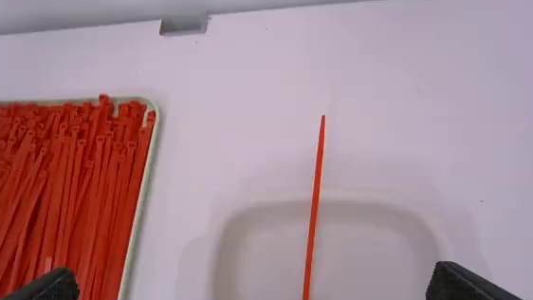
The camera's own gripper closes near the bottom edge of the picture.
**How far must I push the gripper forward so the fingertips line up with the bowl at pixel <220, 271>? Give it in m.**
Something like 0.167 m.

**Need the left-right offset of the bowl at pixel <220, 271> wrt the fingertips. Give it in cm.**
From here, 2.8 cm to the left.

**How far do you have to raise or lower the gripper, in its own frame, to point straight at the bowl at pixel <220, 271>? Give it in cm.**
Move 15.6 cm down.

